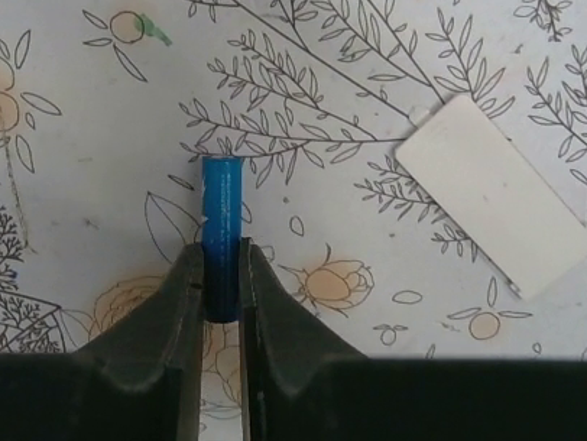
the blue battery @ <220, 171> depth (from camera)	14 cm
